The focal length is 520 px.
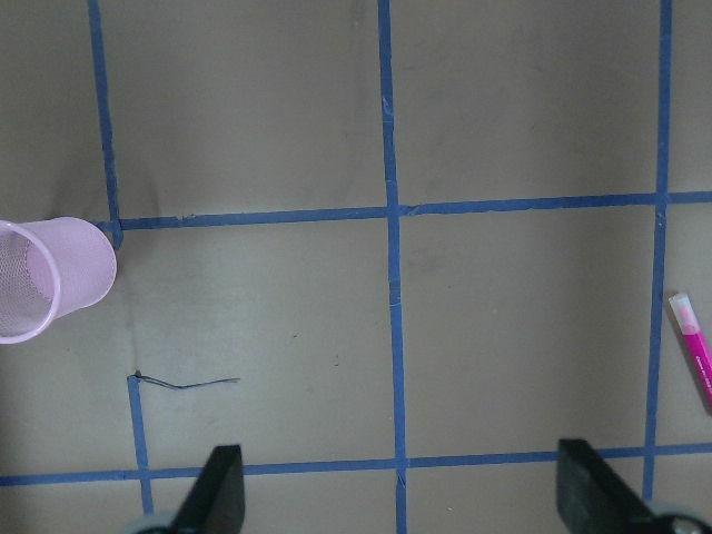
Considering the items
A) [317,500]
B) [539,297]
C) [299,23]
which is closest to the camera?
[299,23]

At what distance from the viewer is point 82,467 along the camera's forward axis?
49.4 cm

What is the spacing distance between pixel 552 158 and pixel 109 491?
515 millimetres

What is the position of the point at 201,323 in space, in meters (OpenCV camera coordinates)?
(-0.142, 0.051, 0.471)

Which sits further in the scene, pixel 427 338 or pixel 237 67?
pixel 427 338

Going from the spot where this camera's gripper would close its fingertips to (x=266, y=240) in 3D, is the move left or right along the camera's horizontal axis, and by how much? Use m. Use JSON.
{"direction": "left", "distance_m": 0.093}

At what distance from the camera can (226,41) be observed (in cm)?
43.4

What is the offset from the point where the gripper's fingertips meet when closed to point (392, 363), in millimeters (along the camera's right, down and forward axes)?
(19, 31, 317)

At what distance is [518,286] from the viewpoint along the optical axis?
466mm

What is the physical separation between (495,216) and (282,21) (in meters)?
0.246

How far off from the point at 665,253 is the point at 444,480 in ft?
0.956

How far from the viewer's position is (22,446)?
490 mm

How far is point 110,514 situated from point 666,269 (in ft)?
1.875

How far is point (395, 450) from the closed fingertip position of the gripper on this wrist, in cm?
35.1

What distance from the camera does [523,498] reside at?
1.635ft

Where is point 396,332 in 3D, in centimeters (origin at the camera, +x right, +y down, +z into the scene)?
(3.5, 5.9, 47.3)

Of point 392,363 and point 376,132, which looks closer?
point 376,132

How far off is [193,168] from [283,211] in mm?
86

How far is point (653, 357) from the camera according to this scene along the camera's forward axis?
1.563 ft

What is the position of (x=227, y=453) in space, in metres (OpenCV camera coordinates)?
(-0.035, 0.050, 0.139)

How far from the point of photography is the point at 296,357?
1.563 feet

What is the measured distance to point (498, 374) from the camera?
479 millimetres

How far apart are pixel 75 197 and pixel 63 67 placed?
11.0 cm

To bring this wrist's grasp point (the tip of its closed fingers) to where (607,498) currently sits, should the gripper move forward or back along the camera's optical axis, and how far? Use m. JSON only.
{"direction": "back", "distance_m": 0.046}

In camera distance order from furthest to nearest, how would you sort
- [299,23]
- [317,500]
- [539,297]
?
[317,500], [539,297], [299,23]

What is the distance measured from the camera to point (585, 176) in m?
0.451

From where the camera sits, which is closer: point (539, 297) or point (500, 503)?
point (539, 297)
